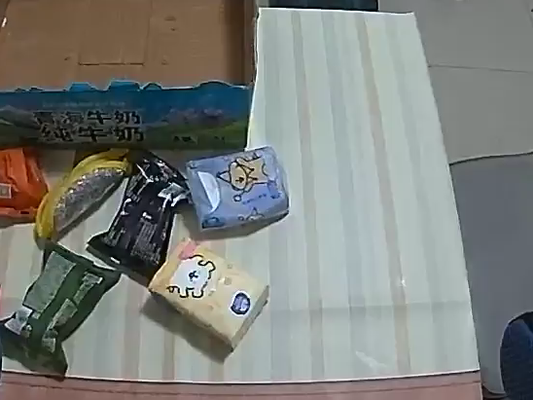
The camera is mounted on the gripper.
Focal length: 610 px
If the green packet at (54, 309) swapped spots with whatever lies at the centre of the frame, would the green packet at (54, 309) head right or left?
right
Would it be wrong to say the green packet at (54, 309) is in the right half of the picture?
yes
